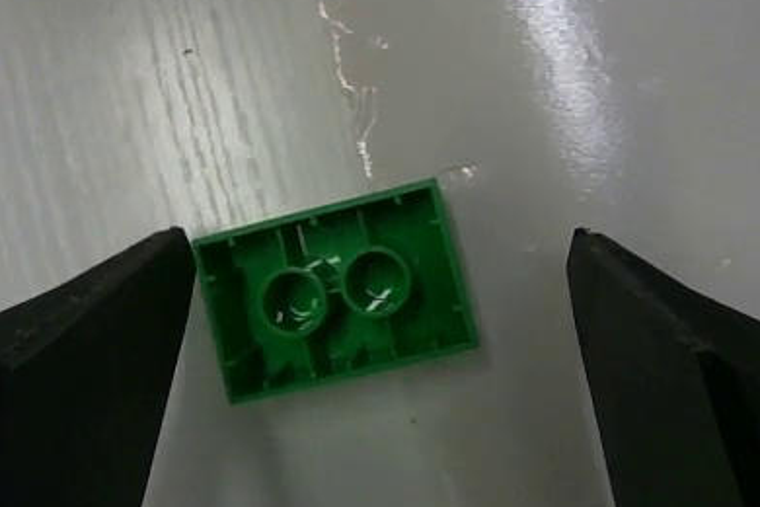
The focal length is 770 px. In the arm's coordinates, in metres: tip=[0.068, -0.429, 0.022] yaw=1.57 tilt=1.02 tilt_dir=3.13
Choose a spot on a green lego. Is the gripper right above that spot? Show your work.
Green lego: pixel (336, 314)
Spot straight below the gripper: (376, 253)
Error right in the picture ≈ -0.008 m
Error up in the picture ≈ -0.012 m
Picture right, in the arm's axes = (cos(yaw), sin(yaw)) = (cos(1.57), sin(1.57)) = (0.001, 1.000)
Picture up, in the arm's axes = (-sin(yaw), cos(yaw)) = (-1.000, 0.001)
Move = error right * picture right + error up * picture up = -0.008 * (0.001, 1.000) + (-0.012) * (-1.000, 0.001) = (0.012, -0.008) m
New position = tip + move = (0.068, -0.429) + (0.012, -0.008) = (0.080, -0.437) m
Length of the move = sqrt(0.012^2 + (-0.008)^2) = 0.014 m
Lined up (within 0.02 m)? 0.014 < 0.02, so yes
